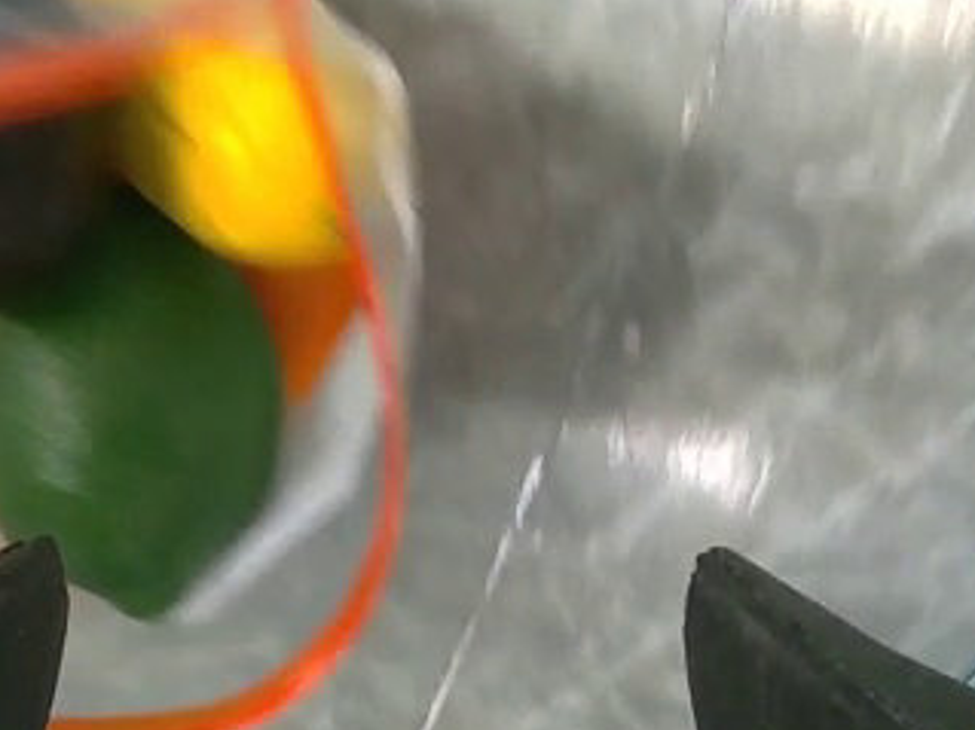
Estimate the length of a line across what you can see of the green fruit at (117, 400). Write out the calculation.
Actual size ≈ 6.1 cm
Endpoints: (9, 299), (249, 522)
Size in the image = √((249 - 9)² + (522 - 299)²) = 328 px
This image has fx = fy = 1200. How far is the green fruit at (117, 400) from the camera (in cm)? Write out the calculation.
Depth = focal length · actual size / size in the image = 1200 · 6.1 / 328 = 22.3 cm
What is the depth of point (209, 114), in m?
0.203
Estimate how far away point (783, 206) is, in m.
0.279
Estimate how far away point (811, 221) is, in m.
0.277
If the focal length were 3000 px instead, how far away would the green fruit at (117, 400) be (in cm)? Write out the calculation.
Depth = focal length · actual size / size in the image = 3000 · 6.1 / 328 = 55.8 cm
